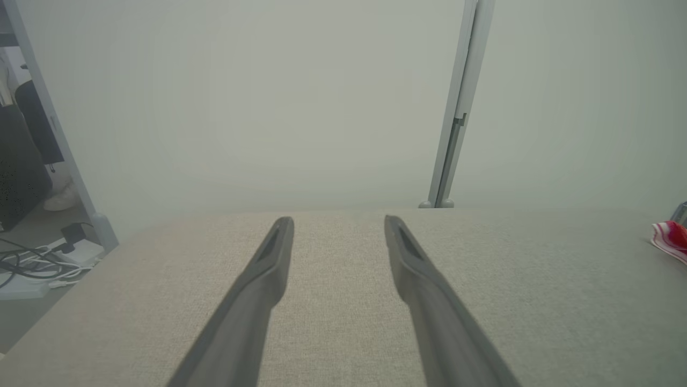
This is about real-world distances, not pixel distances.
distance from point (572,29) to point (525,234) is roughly 61 cm
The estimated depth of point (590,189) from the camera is 86 cm.
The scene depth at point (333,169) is 74 cm.
